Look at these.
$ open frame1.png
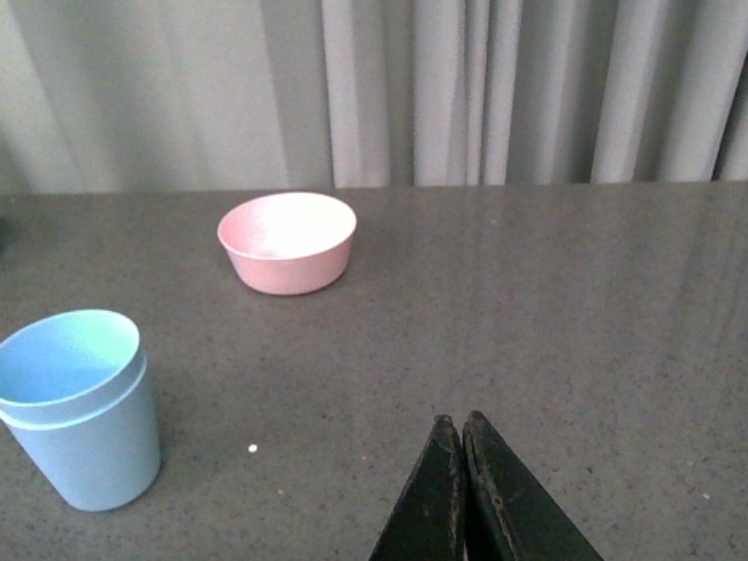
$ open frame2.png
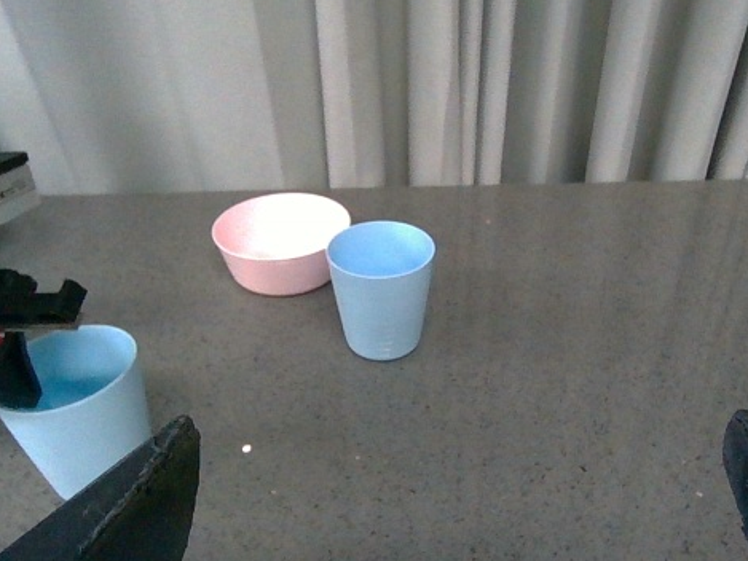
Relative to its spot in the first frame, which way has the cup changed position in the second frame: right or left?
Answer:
right
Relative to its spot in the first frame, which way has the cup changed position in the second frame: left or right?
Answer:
right
